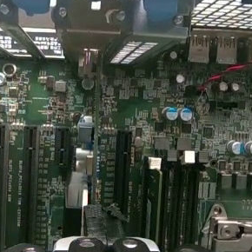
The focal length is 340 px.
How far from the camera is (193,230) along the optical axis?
0.242 m

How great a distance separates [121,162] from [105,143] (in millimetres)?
16

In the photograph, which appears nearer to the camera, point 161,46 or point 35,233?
point 161,46

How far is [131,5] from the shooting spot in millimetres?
119

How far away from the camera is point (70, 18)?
11.6cm

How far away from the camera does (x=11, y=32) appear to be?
0.424ft

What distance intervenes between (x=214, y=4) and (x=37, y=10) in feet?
0.268

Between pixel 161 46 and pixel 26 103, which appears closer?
pixel 161 46

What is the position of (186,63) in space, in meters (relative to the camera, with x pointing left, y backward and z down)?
(-0.039, -0.231, -0.041)

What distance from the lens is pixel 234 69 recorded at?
203mm

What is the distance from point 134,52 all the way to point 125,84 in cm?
6.6

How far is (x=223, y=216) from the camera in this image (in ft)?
0.807

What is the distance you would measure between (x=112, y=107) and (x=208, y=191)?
0.287 feet

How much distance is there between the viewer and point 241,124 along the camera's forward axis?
24.3cm

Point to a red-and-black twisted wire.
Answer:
[243,66]

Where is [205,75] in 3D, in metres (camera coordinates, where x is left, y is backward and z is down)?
(-0.052, -0.234, -0.034)

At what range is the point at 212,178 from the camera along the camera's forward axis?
0.243 meters

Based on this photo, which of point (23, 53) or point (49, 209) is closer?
point (23, 53)
